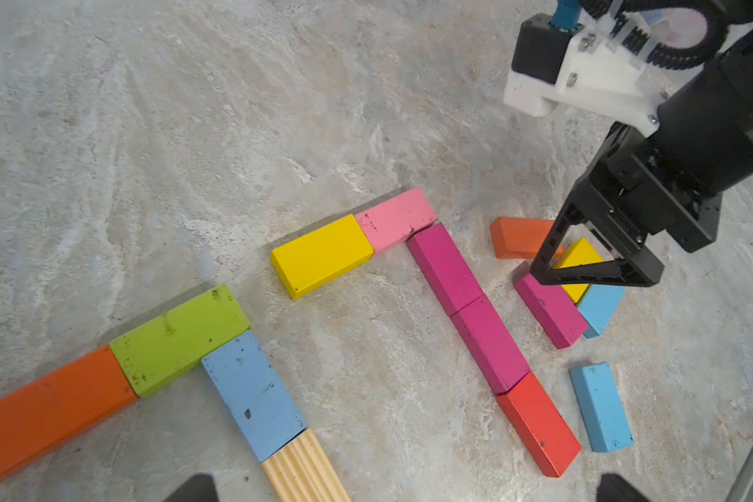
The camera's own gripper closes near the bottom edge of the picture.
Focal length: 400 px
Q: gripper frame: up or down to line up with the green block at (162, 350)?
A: Down.
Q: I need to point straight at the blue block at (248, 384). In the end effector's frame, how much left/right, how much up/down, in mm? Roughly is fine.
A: 83 millimetres to the left and 58 millimetres down.
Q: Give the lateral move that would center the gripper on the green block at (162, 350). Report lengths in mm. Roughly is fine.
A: 123 millimetres to the left.
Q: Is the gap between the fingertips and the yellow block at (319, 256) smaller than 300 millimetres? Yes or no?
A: Yes.
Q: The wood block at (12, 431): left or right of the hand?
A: Left.
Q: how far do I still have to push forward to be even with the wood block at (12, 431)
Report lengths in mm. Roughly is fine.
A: Approx. 59 millimetres.
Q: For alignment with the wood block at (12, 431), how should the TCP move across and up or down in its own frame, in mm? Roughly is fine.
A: 169 millimetres to the left and 48 millimetres down.
